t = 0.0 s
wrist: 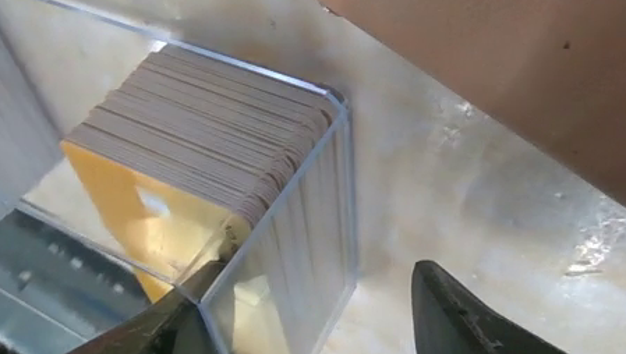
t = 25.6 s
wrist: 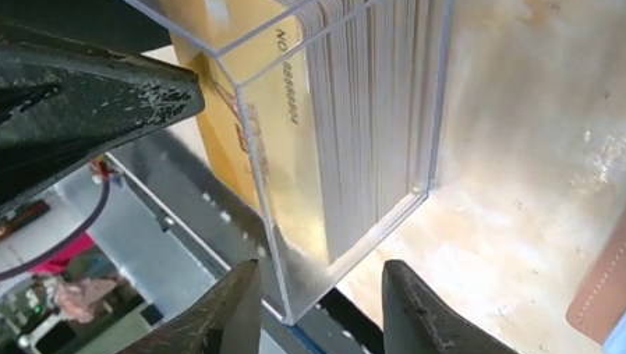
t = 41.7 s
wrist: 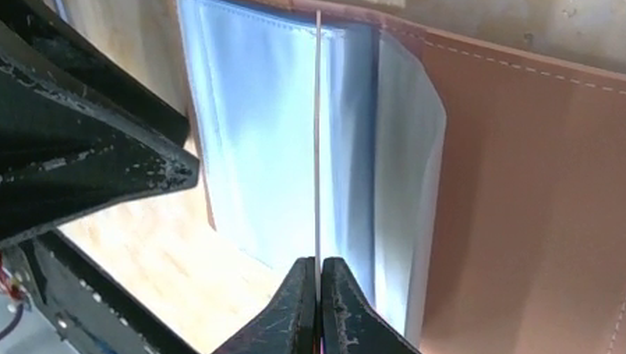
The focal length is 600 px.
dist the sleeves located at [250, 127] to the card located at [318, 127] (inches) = 1.3
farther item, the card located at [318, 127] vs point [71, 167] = point [71, 167]
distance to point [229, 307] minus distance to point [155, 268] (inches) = -1.8
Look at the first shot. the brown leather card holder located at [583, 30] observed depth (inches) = 3.3
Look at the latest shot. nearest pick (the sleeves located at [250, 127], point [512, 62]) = point [512, 62]
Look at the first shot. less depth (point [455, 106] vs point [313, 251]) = point [455, 106]
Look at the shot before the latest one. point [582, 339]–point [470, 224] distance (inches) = 1.9
